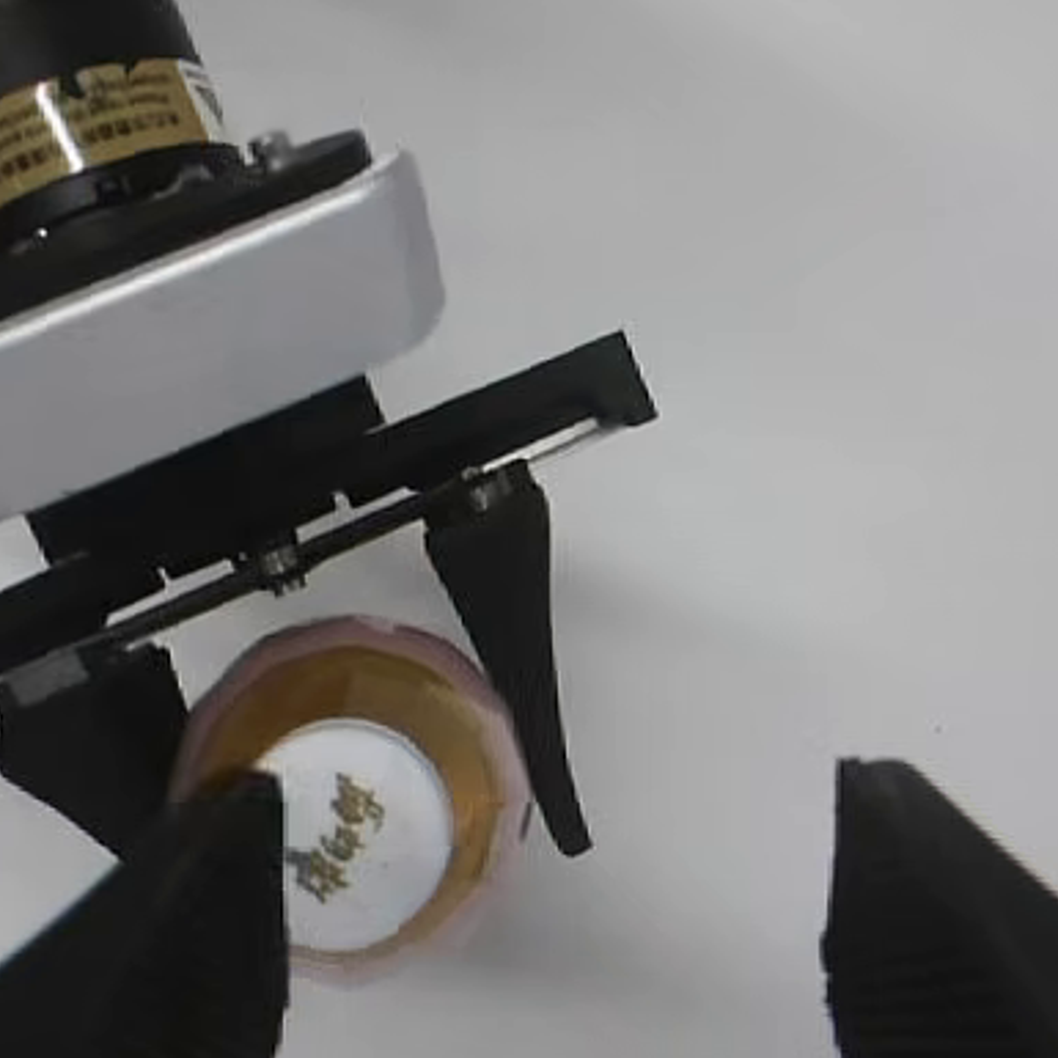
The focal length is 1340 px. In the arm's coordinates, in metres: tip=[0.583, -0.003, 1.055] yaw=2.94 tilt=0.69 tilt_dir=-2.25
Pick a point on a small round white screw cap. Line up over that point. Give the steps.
Small round white screw cap: pixel (355, 842)
Going straight down, the gripper lands at: (398, 849)
Offset right in the image ≈ -0.005 m
Offset up in the image ≈ 0.001 m
Image right, in the arm's axes = (cos(yaw), sin(yaw)) = (cos(2.94), sin(2.94)) = (-0.980, 0.200)
Image up, in the arm's axes = (-sin(yaw), cos(yaw)) = (-0.200, -0.980)
Move = offset right · image right + offset up · image up = -0.005 · (-0.980, 0.200) + 0.001 · (-0.200, -0.980) = (0.005, -0.002) m
New position = tip + move = (0.583, -0.003) + (0.005, -0.002) = (0.588, -0.005) m
Length of the move = √(0.005² + (-0.002)²) = 0.005 m
Already lined up (within 0.02 m)? 0.005 < 0.02, so yes
